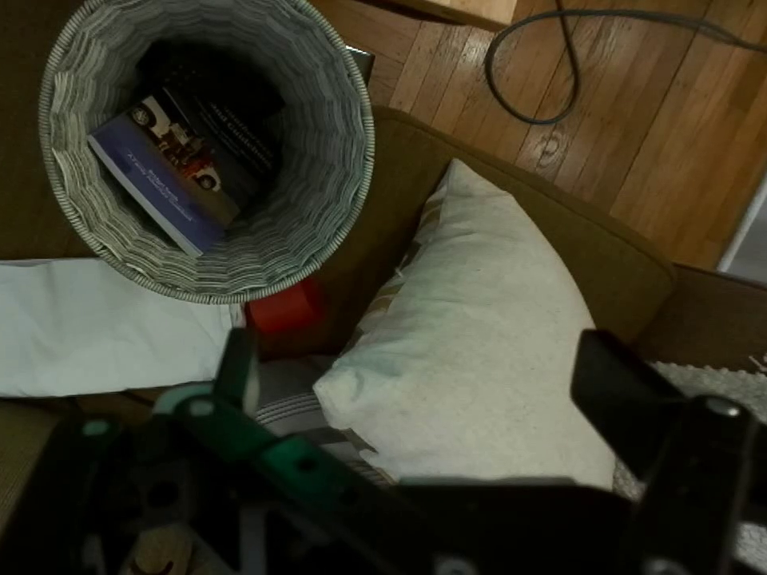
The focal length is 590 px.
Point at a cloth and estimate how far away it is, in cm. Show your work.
Pixel: (38, 328)
Edge pixels: (49, 261), (49, 395)
Apparent span = 395 − 261 = 134 px
Physical span ≈ 18.2 cm
Depth = focal length × physical span ÷ apparent span = 590 × 18.2 ÷ 134 = 80.1 cm
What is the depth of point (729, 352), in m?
0.748
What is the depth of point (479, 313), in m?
0.609
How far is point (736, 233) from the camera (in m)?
1.402
